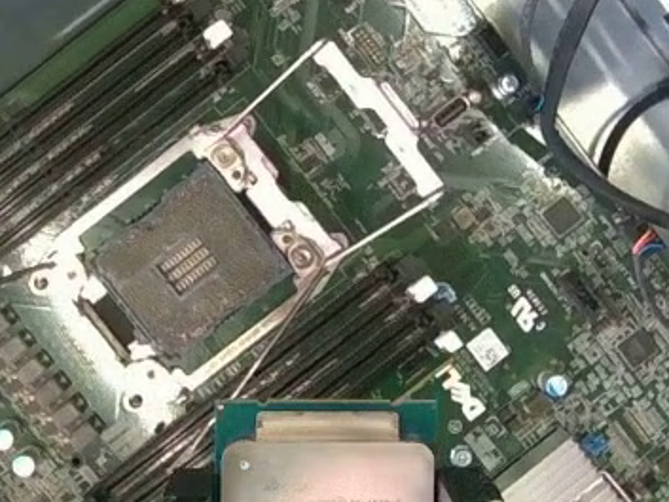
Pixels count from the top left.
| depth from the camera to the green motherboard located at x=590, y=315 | 29.5 centimetres. |
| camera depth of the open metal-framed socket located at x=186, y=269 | 27.6 centimetres. |
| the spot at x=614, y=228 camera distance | 29.4 centimetres. |
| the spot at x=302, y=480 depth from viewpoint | 14.7 centimetres. |
